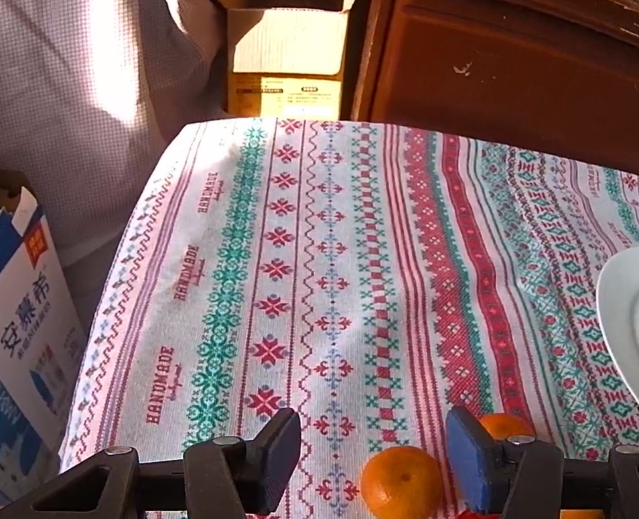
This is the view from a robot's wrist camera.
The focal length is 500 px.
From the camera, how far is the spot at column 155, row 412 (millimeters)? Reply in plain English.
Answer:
The spot at column 155, row 412 is at a depth of 208 millimeters.
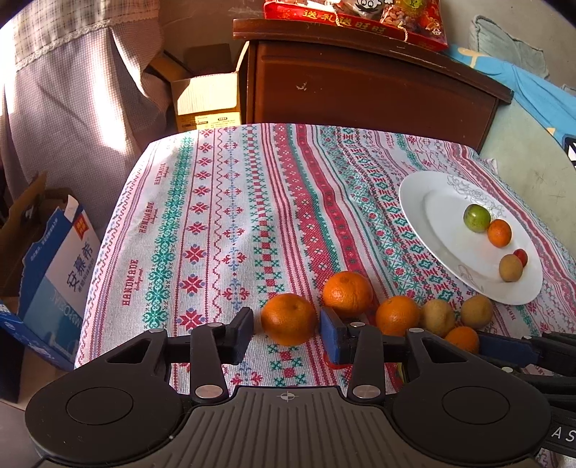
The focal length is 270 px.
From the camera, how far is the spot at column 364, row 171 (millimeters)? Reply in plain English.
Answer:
The spot at column 364, row 171 is at a depth of 299 millimeters.
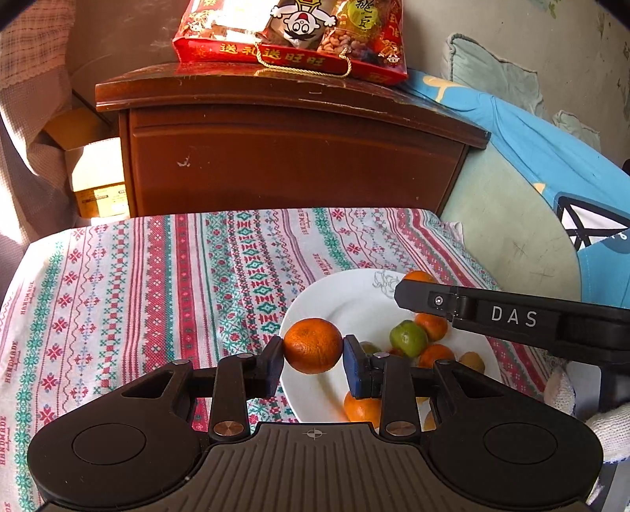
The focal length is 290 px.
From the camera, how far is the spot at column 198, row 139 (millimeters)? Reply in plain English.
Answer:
The spot at column 198, row 139 is at a depth of 267 millimeters.
